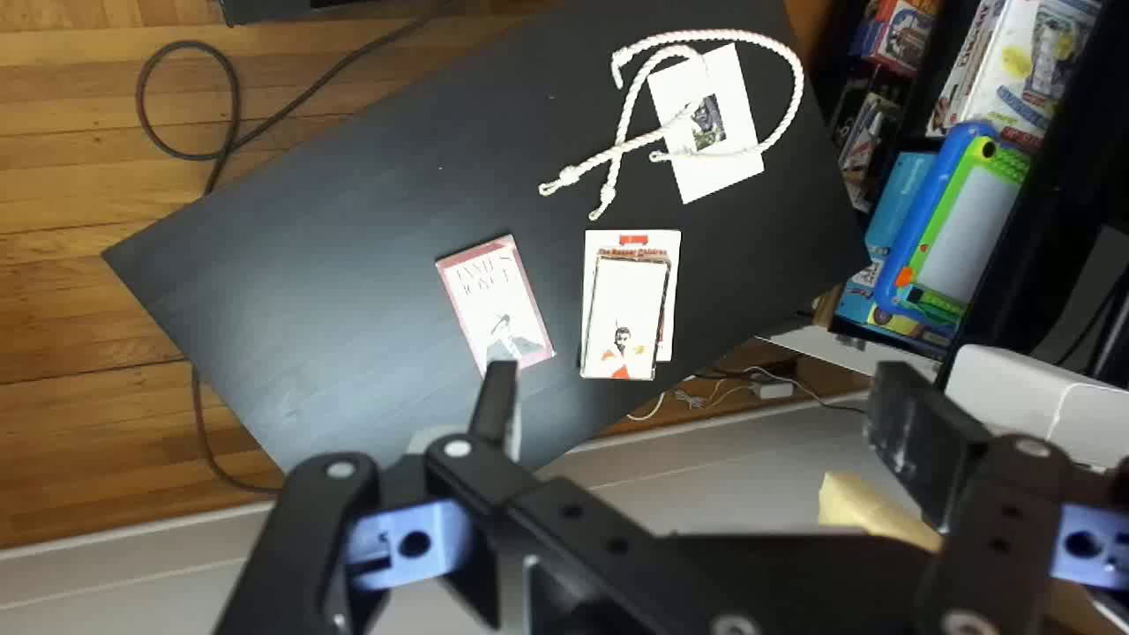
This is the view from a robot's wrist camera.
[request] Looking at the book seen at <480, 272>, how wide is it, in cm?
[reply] Somewhere near 10.8 centimeters.
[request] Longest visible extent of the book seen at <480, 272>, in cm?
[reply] Looks like 16.6 centimeters.
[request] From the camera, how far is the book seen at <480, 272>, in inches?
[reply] Estimated at 34.0 inches.
